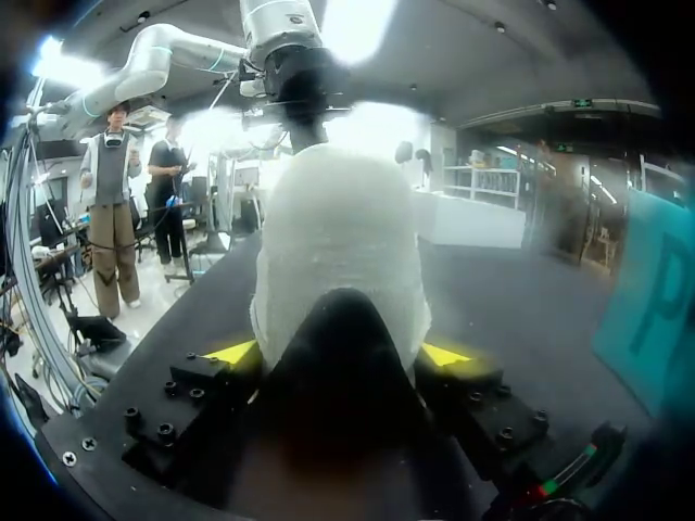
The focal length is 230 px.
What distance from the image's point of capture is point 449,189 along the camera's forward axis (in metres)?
4.659

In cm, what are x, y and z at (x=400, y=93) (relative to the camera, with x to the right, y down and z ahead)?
(134.2, -378.2, 395.6)

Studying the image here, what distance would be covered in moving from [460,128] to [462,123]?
1.389 ft

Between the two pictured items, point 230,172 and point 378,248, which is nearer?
point 378,248

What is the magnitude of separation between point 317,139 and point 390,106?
16.941ft

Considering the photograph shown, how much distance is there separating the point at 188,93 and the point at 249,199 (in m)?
3.045

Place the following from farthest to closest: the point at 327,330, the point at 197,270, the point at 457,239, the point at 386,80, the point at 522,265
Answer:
1. the point at 386,80
2. the point at 197,270
3. the point at 457,239
4. the point at 522,265
5. the point at 327,330

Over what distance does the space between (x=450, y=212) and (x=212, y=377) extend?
0.465m

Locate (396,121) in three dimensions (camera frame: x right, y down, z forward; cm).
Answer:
(124.6, -312.1, 421.4)

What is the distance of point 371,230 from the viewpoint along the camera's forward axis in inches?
3.22

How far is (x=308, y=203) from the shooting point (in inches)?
3.21

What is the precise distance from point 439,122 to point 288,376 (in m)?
5.849

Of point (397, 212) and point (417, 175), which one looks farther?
point (417, 175)

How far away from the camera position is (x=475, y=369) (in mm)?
70

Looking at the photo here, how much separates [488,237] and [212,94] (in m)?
5.449

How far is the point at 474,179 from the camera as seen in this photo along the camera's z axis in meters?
3.492

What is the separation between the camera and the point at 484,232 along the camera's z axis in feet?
1.441

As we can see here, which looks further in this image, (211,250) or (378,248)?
(211,250)

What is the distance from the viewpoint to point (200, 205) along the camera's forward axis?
208.4 cm

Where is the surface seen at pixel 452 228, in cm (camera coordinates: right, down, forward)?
(23.2, -7.3, 43.0)

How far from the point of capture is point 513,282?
0.259 m

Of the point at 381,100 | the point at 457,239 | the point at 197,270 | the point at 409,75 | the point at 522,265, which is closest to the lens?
the point at 522,265

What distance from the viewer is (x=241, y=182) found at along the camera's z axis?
395.2 cm
